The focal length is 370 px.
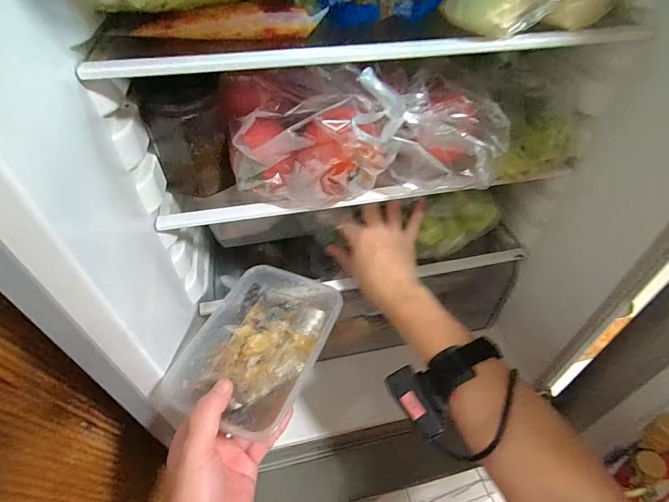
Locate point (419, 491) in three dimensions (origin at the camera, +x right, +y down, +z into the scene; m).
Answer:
(0.296, 0.833, 1.215)

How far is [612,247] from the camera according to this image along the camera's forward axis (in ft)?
1.252

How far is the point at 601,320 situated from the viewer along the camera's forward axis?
1.385 feet

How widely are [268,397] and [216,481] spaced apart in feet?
0.256

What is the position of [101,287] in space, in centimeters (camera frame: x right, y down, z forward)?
(-15.4, 2.5, 24.9)

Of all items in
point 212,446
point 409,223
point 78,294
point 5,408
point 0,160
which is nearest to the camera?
point 0,160

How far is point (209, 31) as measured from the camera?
0.293 meters

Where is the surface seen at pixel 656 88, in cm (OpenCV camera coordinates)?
(27.0, -13.5, 31.4)

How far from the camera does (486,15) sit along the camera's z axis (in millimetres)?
277

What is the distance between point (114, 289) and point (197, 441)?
126mm

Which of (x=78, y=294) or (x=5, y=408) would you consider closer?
(x=78, y=294)

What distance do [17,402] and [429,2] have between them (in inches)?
19.31

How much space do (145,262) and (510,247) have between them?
0.458 m

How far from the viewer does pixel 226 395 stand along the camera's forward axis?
299 mm

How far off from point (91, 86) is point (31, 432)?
311mm

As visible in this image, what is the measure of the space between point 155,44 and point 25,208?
6.38 inches

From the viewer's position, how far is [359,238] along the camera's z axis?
0.433 meters

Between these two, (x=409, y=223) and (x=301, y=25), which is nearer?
(x=301, y=25)

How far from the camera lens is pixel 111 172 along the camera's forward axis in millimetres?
280

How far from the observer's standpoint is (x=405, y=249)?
17.56 inches

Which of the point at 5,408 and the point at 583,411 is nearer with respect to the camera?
the point at 5,408

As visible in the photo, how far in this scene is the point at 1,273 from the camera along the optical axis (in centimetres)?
21.5

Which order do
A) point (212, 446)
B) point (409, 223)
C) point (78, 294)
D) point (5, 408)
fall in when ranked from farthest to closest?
point (409, 223) > point (5, 408) > point (212, 446) > point (78, 294)
